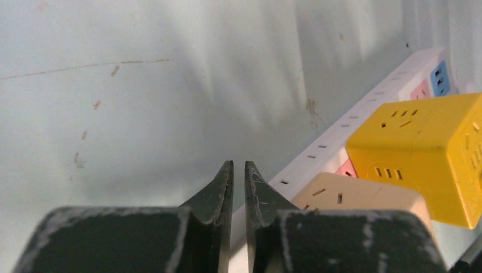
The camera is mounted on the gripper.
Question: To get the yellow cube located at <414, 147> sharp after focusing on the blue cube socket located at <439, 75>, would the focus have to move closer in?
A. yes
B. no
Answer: A.

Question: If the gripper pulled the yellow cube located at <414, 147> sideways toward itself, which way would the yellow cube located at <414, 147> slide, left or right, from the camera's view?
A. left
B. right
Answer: A.

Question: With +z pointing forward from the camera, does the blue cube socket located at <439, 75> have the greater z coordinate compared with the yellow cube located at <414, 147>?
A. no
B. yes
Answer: B.

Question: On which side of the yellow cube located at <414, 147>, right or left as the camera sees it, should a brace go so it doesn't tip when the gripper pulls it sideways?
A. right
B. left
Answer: B.

